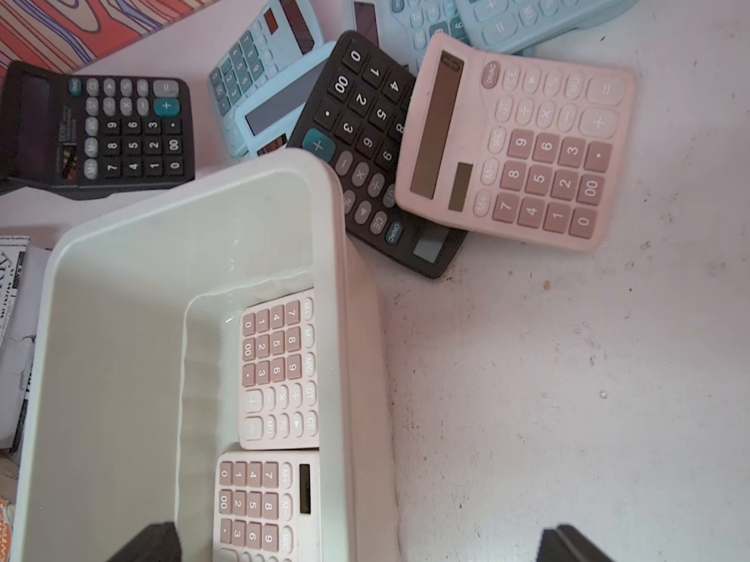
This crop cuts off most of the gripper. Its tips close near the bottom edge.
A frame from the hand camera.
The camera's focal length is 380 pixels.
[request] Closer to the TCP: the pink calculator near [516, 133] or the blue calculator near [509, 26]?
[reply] the pink calculator
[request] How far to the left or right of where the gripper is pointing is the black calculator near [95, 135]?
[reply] left 228 millimeters
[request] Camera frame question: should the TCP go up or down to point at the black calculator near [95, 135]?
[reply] up
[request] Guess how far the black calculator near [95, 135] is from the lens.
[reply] 312 millimeters
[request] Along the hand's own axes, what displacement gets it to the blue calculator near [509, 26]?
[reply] right 105 millimeters, up 155 millimeters, forward 287 millimeters
